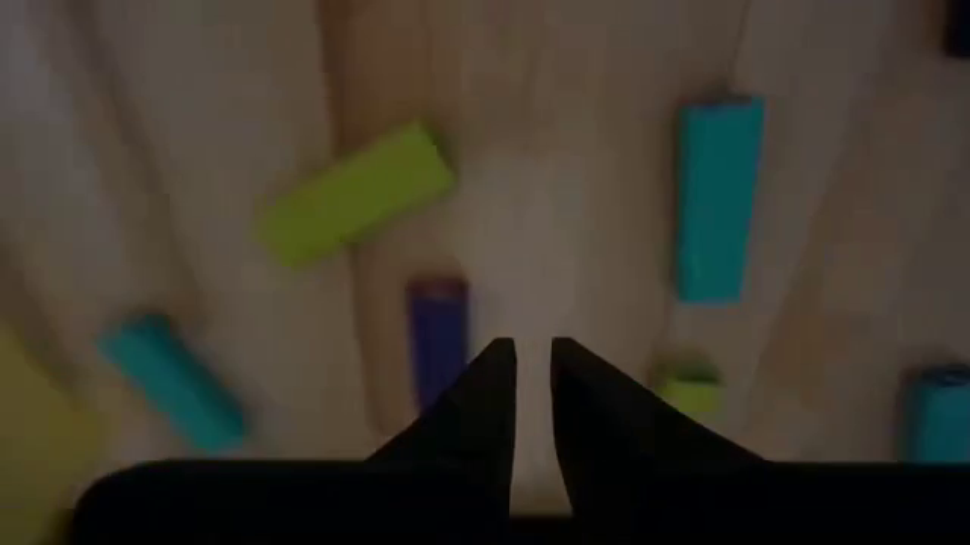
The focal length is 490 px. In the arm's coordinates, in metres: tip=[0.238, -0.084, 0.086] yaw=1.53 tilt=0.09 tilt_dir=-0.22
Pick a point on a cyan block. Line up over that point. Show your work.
Cyan block: pixel (714, 197)
Going straight down, the gripper lands at: (518, 223)
Gap right in the picture ≈ 0.069 m
Gap up in the picture ≈ 0.015 m
Picture right, in the arm's axes = (cos(yaw), sin(yaw)) = (cos(1.53), sin(1.53)) = (0.041, 0.999)
Picture up, in the arm's axes = (-sin(yaw), cos(yaw)) = (-0.999, 0.041)
Move = gap right × picture right + gap up × picture up = 0.069 × (0.041, 0.999) + 0.015 × (-0.999, 0.041) = (-0.012, 0.070) m
Target = tip + move = (0.238, -0.084) + (-0.012, 0.070) = (0.226, -0.014) m
Distance to move = √((-0.012)² + 0.070²) = 0.071 m
Lined up before moving (within 0.02 m)? 0.071 ≥ 0.02, so no
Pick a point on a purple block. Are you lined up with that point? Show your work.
Purple block: pixel (437, 341)
Going straight down, the gripper lands at: (518, 223)
Gap right in the picture ≈ -0.034 m
Gap up in the picture ≈ -0.051 m
Picture right, in the arm's axes = (cos(yaw), sin(yaw)) = (cos(1.53), sin(1.53)) = (0.041, 0.999)
Picture up, in the arm's axes = (-sin(yaw), cos(yaw)) = (-0.999, 0.041)
Move = gap right × picture right + gap up × picture up = -0.034 × (0.041, 0.999) + (-0.051) × (-0.999, 0.041) = (0.050, -0.036) m
Target = tip + move = (0.238, -0.084) + (0.050, -0.036) = (0.288, -0.120) m
Distance to move = √(0.050² + (-0.036)²) = 0.062 m
Lined up (within 0.02 m)? 0.062 ≥ 0.02, so no
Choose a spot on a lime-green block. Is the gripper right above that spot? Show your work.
Lime-green block: pixel (356, 193)
Going straight down, the gripper lands at: (518, 223)
Gap right in the picture ≈ -0.059 m
Gap up in the picture ≈ 0.016 m
Picture right, in the arm's axes = (cos(yaw), sin(yaw)) = (cos(1.53), sin(1.53)) = (0.041, 0.999)
Picture up, in the arm's axes = (-sin(yaw), cos(yaw)) = (-0.999, 0.041)
Move = gap right × picture right + gap up × picture up = -0.059 × (0.041, 0.999) + 0.016 × (-0.999, 0.041) = (-0.018, -0.058) m
Target = tip + move = (0.238, -0.084) + (-0.018, -0.058) = (0.220, -0.142) m
Distance to move = √((-0.018)² + (-0.058)²) = 0.061 m
Lined up (within 0.02 m)? 0.061 ≥ 0.02, so no
